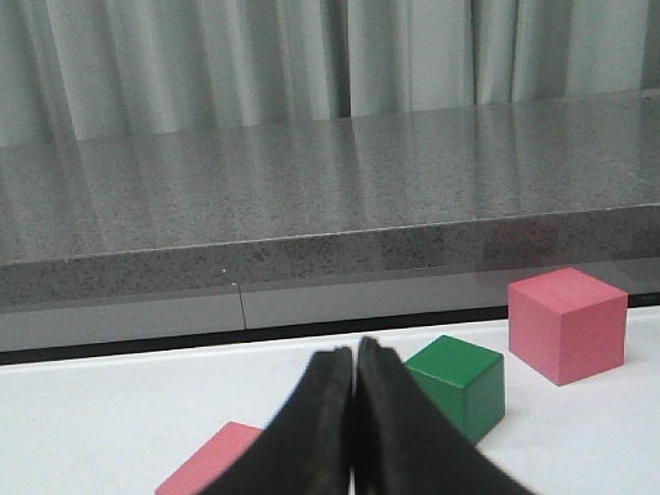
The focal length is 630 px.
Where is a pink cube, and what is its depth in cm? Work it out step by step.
Location: (567, 316)
Opposite edges: (568, 268), (568, 382)
Span in pixels = 382 - 268 = 114 px
Real span ≈ 8.8 cm
Depth = focal length * real span / span in pixels = 630 * 8.8 / 114 = 48.6 cm
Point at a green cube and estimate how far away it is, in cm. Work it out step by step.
Location: (459, 374)
Opposite edges: (432, 342), (502, 415)
Span in pixels = sqrt((502 - 432)^2 + (415 - 342)^2) = 101 px
Real span ≈ 6.6 cm
Depth = focal length * real span / span in pixels = 630 * 6.6 / 101 = 41.2 cm
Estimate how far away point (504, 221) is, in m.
0.525
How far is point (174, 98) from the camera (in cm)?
108.4
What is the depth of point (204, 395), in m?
0.491
